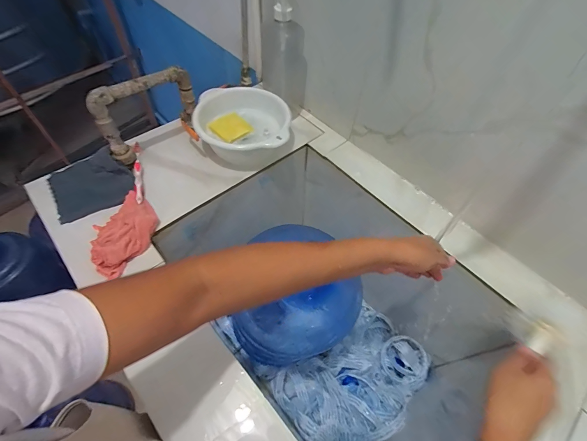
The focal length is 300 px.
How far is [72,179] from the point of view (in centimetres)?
62.6

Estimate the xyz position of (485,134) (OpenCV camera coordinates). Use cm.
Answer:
(31.2, -13.9, 48.9)

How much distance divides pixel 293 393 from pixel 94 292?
652mm

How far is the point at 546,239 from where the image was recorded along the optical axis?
0.513 metres

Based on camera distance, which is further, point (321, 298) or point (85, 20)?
point (85, 20)

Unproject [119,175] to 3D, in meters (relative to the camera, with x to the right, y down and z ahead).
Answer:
(-0.360, -0.094, 0.624)

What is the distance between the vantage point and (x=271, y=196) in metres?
0.739

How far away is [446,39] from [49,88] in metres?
1.650

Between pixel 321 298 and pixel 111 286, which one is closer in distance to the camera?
pixel 111 286

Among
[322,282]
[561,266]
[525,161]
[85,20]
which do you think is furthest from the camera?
[85,20]

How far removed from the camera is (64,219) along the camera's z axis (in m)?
0.567

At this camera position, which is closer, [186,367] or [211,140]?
[186,367]

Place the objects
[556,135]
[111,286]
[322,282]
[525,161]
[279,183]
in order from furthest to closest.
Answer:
[279,183]
[525,161]
[556,135]
[322,282]
[111,286]

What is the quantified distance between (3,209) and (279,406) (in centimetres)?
176.6

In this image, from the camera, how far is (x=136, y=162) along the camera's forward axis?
2.092ft

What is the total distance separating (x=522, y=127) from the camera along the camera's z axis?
0.445m

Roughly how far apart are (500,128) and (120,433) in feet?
2.149

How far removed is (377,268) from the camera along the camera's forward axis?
0.369 metres

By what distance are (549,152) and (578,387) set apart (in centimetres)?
34.8

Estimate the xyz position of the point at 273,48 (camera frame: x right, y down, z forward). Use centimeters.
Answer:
(-4.7, -39.5, 69.3)

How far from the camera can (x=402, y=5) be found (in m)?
0.501

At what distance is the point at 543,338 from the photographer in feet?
1.260

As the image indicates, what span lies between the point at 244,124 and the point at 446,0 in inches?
16.90
